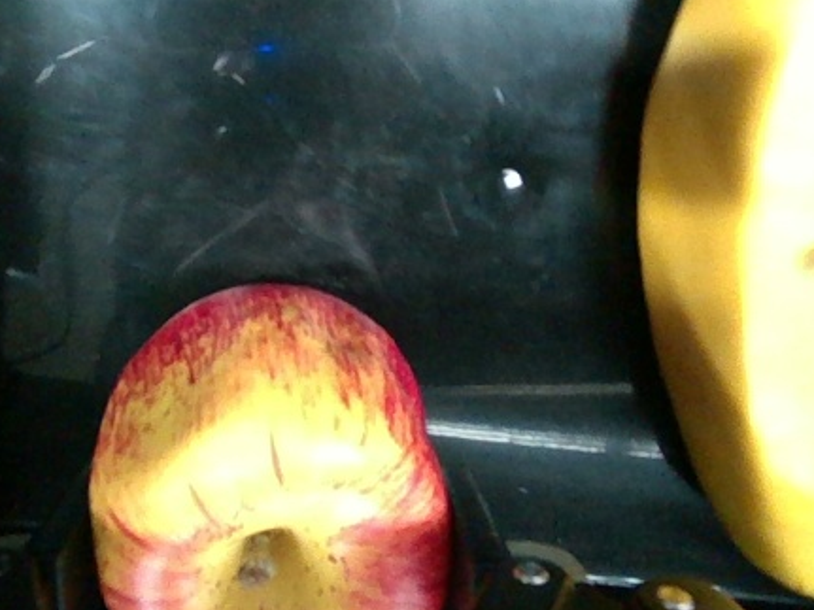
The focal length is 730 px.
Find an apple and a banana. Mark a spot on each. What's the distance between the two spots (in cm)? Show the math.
Apple: pixel (271, 503), depth ~ 11.5 cm
Banana: pixel (799, 21), depth ~ 13.0 cm
Gap in the image plane ~ 12.3 cm
Depth gap = 13.0 - 11.5 = 1.5 cm
Total distance = sqrt(gap in the image plane**2 + depth gap**2) = sqrt(12.3**2 + 1.5**2) = 12.4 cm
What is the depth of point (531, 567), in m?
0.113
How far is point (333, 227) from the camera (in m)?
0.176
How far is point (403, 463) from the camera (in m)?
0.123
